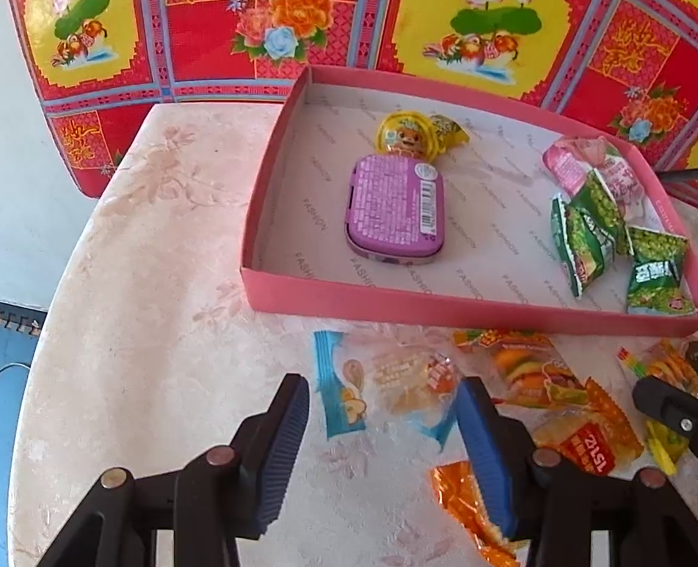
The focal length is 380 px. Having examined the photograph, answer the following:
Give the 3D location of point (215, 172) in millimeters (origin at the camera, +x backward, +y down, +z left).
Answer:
(-204, -65, 79)

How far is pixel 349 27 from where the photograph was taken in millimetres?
200

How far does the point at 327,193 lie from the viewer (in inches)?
7.80

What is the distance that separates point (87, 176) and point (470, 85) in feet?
1.178

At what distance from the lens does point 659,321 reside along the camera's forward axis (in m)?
0.149

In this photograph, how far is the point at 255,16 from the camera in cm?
19.2

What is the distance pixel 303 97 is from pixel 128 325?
6.97 inches

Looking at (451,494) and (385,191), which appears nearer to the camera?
(451,494)

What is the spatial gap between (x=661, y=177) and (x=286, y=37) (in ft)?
1.098

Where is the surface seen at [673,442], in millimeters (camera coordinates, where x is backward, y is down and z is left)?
(-122, 81, -162)

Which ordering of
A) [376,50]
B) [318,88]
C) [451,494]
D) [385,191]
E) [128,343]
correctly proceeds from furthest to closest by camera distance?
[318,88] > [376,50] > [385,191] > [128,343] > [451,494]

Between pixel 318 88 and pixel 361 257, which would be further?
pixel 318 88

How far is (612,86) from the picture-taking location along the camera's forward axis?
0.202 m

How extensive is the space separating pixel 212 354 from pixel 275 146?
0.108 metres

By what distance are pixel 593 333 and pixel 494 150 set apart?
146 millimetres

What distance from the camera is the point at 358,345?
0.487ft

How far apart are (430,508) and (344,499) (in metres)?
0.034

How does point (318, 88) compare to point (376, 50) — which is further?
point (318, 88)

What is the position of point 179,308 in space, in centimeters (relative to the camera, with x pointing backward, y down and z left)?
(-15.7, 1.1, 7.7)

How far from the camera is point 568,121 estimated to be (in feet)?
0.770

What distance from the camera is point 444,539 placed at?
116 millimetres

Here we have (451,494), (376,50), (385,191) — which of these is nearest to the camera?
(451,494)

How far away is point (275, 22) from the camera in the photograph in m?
0.196
